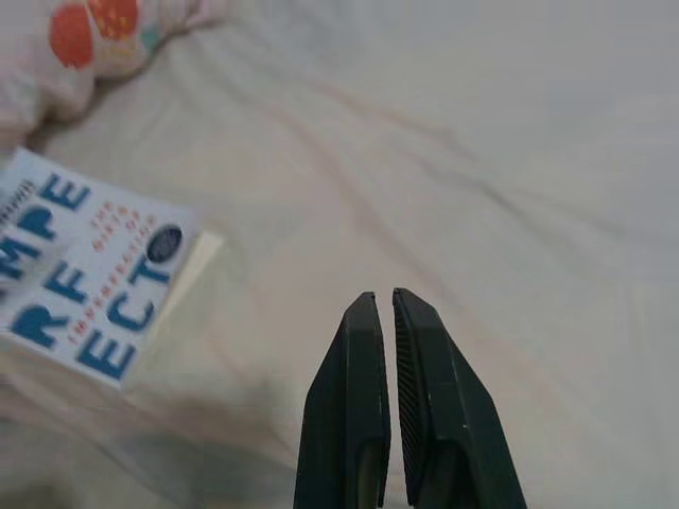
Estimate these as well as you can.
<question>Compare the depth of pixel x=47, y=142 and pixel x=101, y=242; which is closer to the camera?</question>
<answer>pixel x=101, y=242</answer>
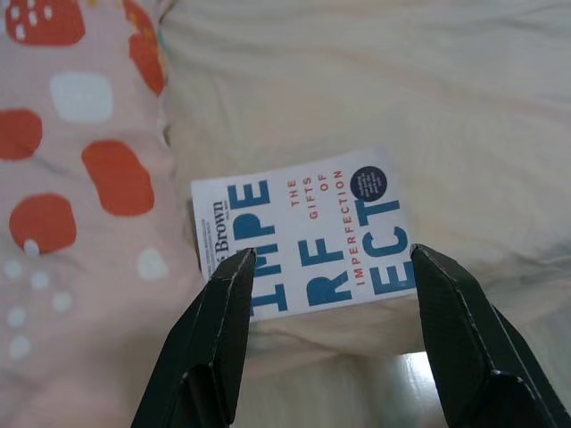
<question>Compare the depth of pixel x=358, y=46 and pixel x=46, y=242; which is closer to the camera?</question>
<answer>pixel x=46, y=242</answer>
